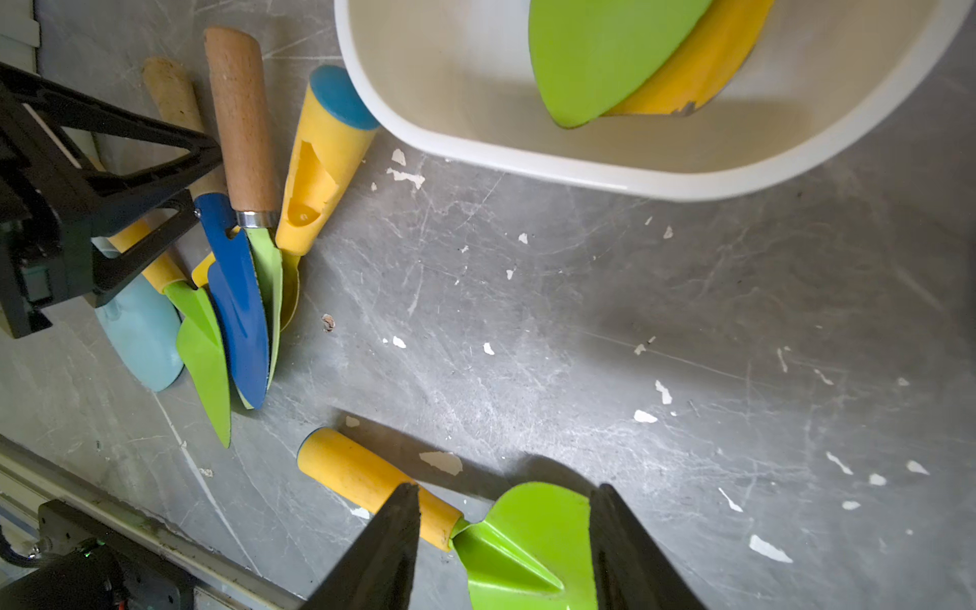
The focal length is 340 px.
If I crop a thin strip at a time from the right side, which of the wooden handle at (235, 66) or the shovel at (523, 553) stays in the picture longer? The wooden handle
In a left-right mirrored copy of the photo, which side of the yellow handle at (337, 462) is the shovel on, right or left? Left
